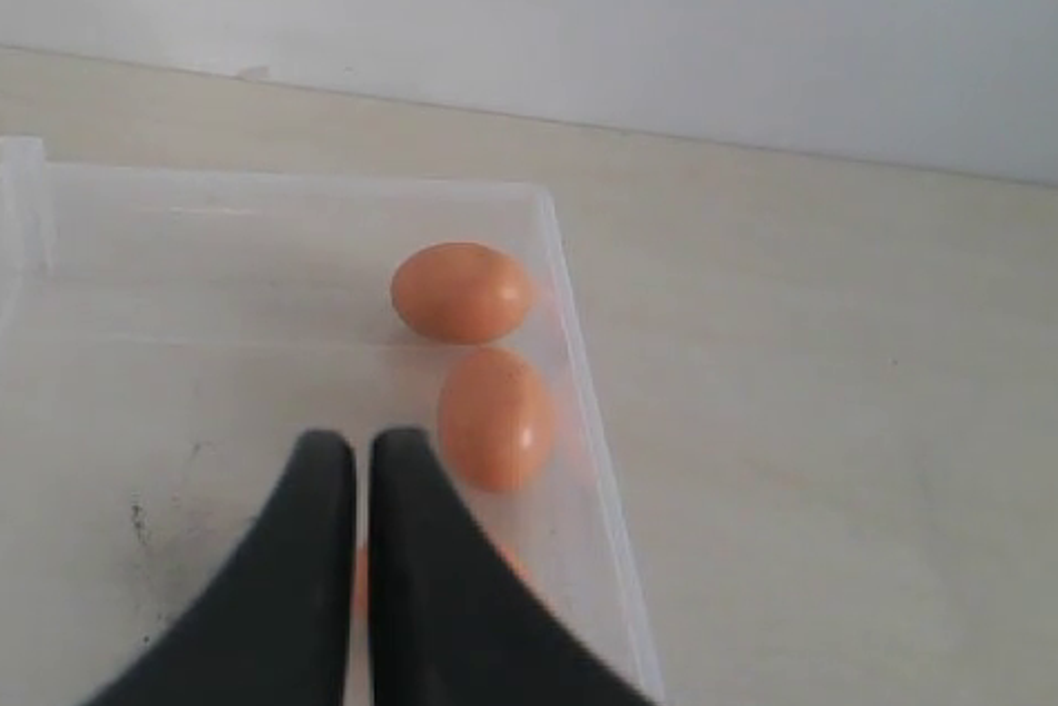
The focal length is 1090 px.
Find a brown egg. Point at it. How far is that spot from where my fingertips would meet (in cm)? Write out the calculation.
Where the fingertips would meet: at (373, 503), depth ≈ 12.0 cm
Brown egg: at (462, 292), depth ≈ 44.8 cm
Forward = object depth - fingertip depth = 44.8 - 12.0 = 32.8 cm
Right of the fingertips ≈ 3.5 cm
Down from the fingertips ≈ 0.1 cm
Distance = sqrt(forward^2 + right^2 + down^2) = sqrt(32.8^2 + 3.5^2 + 0.1^2) = 33.0 cm
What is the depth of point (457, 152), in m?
0.610
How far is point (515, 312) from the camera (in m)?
0.452
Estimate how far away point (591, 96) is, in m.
0.619
